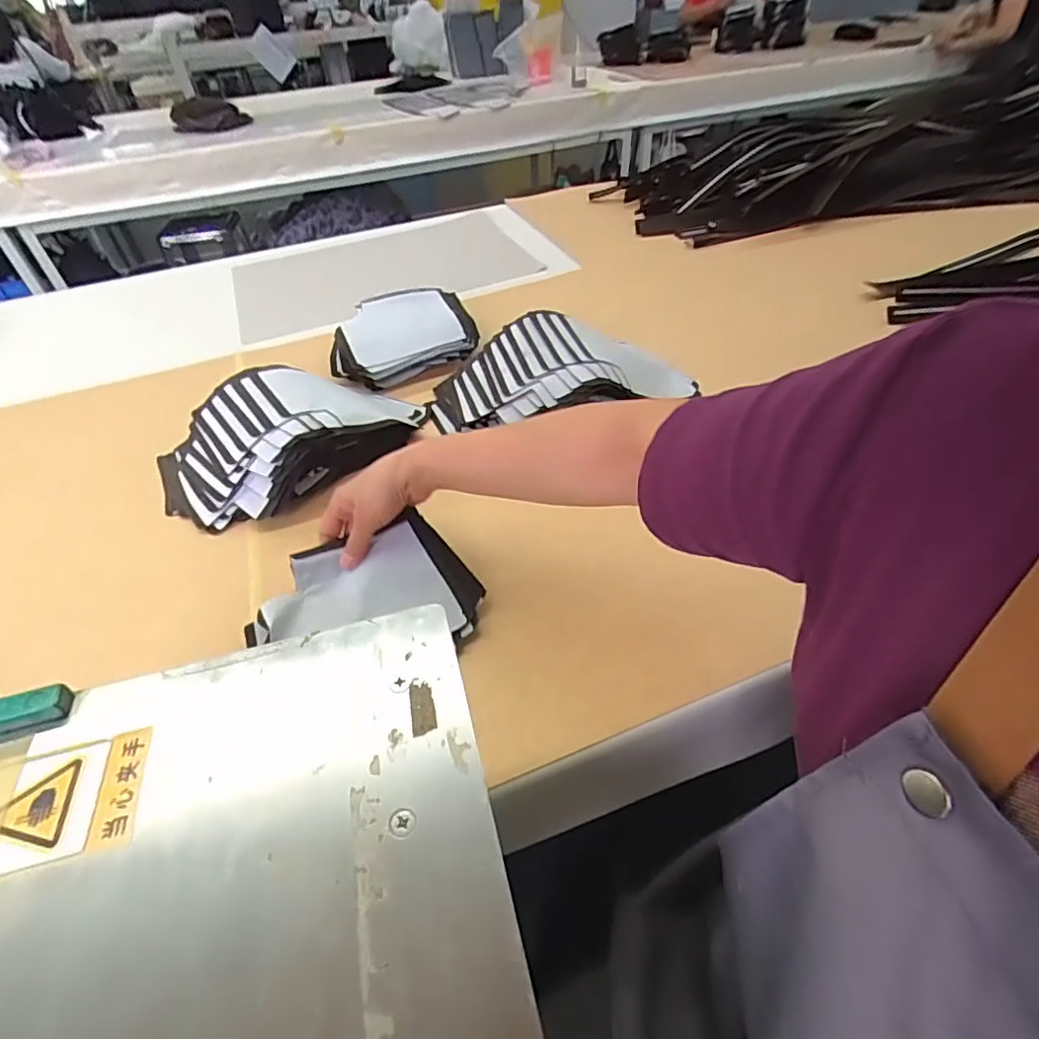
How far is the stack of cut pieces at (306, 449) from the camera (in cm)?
66.5
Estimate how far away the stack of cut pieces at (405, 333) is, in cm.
83.2
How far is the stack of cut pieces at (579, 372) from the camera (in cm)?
70.4
